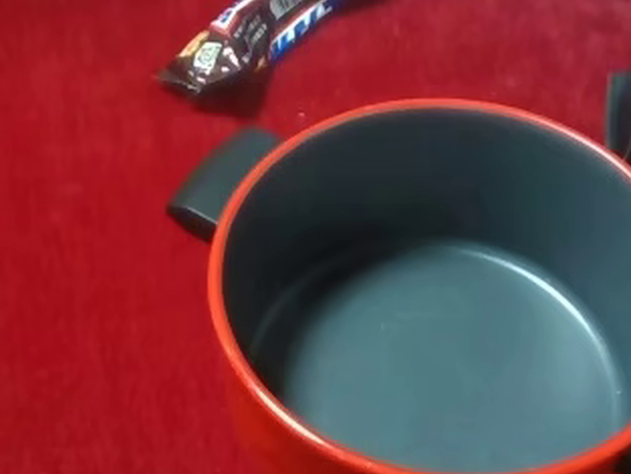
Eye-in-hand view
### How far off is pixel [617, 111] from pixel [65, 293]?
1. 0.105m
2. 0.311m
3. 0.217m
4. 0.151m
3

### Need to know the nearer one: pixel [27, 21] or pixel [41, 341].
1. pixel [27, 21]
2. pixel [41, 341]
2

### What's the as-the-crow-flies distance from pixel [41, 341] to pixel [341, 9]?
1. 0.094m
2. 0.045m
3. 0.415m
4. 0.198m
4

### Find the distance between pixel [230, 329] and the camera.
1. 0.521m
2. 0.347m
2

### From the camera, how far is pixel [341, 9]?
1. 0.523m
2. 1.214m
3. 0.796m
1

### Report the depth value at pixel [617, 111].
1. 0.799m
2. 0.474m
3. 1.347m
2

